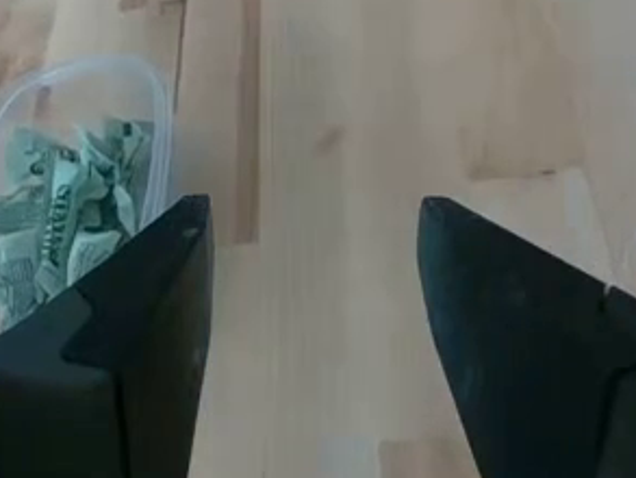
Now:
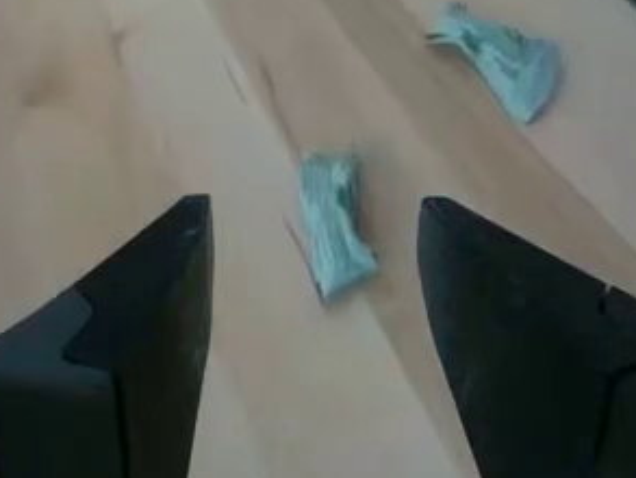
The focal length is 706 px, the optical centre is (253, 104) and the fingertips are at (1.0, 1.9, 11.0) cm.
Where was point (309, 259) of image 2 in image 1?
out of view
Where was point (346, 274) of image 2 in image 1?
out of view
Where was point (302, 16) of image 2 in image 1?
out of view
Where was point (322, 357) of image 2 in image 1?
out of view
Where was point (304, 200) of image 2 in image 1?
out of view
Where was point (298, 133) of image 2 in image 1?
out of view
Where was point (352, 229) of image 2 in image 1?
out of view
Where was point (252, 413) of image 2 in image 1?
[611, 237]
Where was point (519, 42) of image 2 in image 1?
out of view
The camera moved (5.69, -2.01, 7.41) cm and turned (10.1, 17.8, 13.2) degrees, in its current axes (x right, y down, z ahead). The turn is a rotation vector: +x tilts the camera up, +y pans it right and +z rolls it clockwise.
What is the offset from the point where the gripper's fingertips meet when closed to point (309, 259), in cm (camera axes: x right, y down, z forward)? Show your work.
In image 1: out of view, so can't triangulate
Estimated depth ≈ 22.4 cm
Right of the camera = (x − centre x) × depth ÷ focal length = (309 − 253) × 22.4 ÷ 706 = 1.8 cm
Down from the camera = (y − centre y) × depth ÷ focal length = (259 − 104) × 22.4 ÷ 706 = 4.9 cm
From the fingertips = (right, down, depth) − fingertips = (1.8, 4.9, 22.4) − (1.0, 1.9, 11.0) = (0.8, 3.0, 11.4) cm
If I closed now, would that point be between the fingertips? no
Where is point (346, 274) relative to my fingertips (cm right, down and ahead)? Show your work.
In image 1: out of view, so can't triangulate
Estimated depth ≈ 21.0 cm
Right of the camera = (x − centre x) × depth ÷ focal length = (346 − 253) × 21.0 ÷ 706 = 2.8 cm
Down from the camera = (y − centre y) × depth ÷ focal length = (274 − 104) × 21.0 ÷ 706 = 5.1 cm
From the fingertips = (right, down, depth) − fingertips = (2.8, 5.1, 21.0) − (1.0, 1.9, 11.0) = (1.8, 3.2, 10.0) cm
If I closed now, would that point be between the fingertips? no
